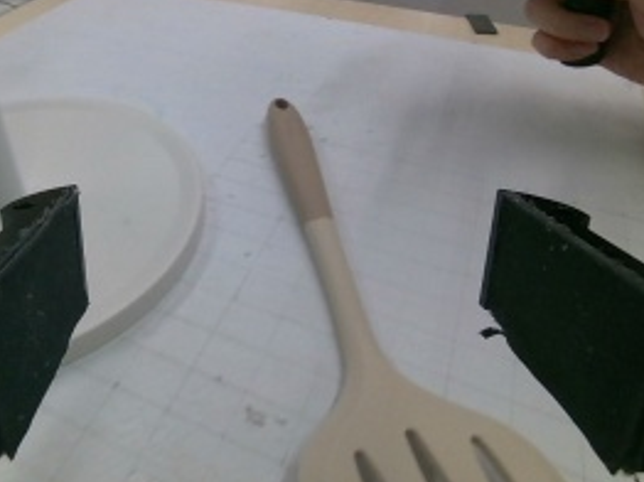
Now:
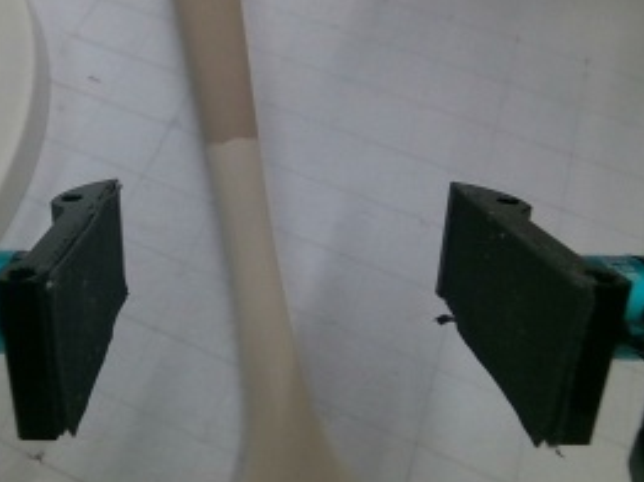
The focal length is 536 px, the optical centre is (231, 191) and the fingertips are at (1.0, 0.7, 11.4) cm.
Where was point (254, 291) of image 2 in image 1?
[340, 300]
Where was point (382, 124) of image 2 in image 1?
[408, 220]
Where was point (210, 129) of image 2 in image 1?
[304, 215]
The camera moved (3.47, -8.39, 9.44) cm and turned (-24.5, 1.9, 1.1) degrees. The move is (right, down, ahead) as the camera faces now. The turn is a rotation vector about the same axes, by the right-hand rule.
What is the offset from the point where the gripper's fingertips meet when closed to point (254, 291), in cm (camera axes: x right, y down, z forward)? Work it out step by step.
Same point in image 1: (340, 300)
Lens distortion: small
Corrected for the turn = (340, 300) rotated by (24.5, -1.9, -1.1) degrees = (322, 65)
Parallax in y = 65 - 291 = -226 px
Pixels from centre = 65 - 191 = -126 px
Depth = (focal length * move down - pixels from centre * move ahead) / parallax = (536 * (-8.39) - (-126) * 9.44) / (-226) = (-4497.04 - (-1189.44)) / (-226) = -3307.6 / (-226) = 14.6 cm
Right of the camera = (x - centre x) * depth / focal length = (254 - 231) * 14.6 / 536 = 0.6 cm
Down from the camera = (y - centre y) * depth / focal length = (291 - 191) * 14.6 / 536 = 2.7 cm
Offset = (right, down, depth) - fingertips = (0.6, 2.7, 14.6) - (1.0, 0.7, 11.4) = (-0.4, 2.0, 3.2) cm
Would closing now pinch that exact spot? no
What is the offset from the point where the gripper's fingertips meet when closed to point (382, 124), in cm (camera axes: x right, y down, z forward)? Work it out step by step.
Same point in image 1: (408, 220)
Lens distortion: small
Corrected for the turn = (408, 220) rotated by (24.5, -1.9, -1.1) degrees = (399, -22)
Parallax in y = -22 - 124 = -146 px
Pixels from centre = -22 - 191 = -213 px
Depth = (focal length * move down - pixels from centre * move ahead) / parallax = (536 * (-8.39) - (-213) * 9.44) / (-146) = (-4497.04 - (-2010.72)) / (-146) = -2486.32 / (-146) = 17.0 cm
Right of the camera = (x - centre x) * depth / focal length = (382 - 231) * 17.0 / 536 = 4.8 cm
Down from the camera = (y - centre y) * depth / focal length = (124 - 191) * 17.0 / 536 = -2.1 cm
Offset = (right, down, depth) - fingertips = (4.8, -2.1, 17.0) - (1.0, 0.7, 11.4) = (3.8, -2.8, 5.6) cm
Would closing now pinch that exact spot? no
